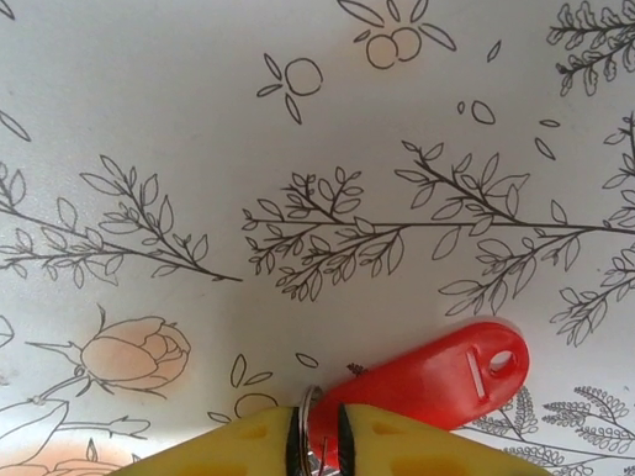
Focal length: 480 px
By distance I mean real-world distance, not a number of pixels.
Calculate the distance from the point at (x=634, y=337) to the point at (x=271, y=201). 3.4 in
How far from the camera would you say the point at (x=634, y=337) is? 4.1 in
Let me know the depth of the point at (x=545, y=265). 3.7 in
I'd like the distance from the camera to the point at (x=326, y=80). 3.0 in
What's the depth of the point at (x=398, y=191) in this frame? 3.3 in
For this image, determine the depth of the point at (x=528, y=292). 3.8 in
